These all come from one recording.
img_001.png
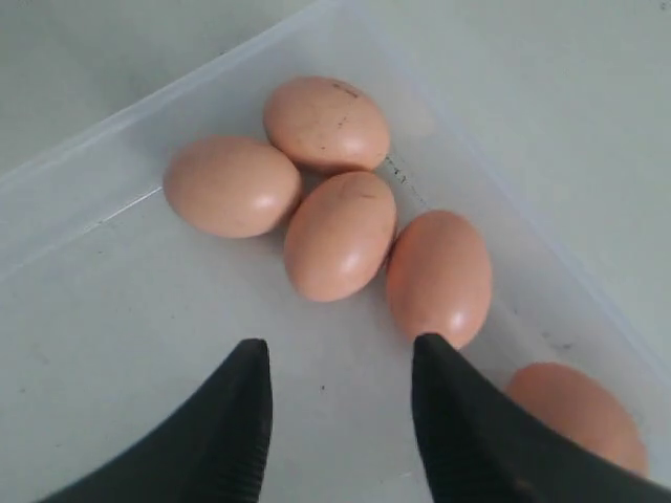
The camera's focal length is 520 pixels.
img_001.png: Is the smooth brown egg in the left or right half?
right
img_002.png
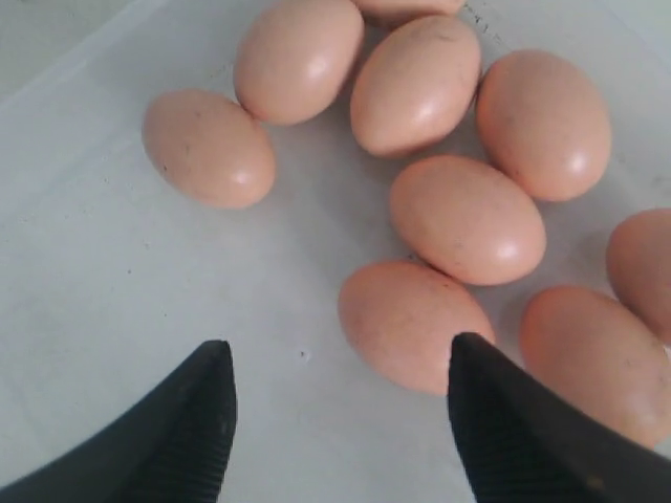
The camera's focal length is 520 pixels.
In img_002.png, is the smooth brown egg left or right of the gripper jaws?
right
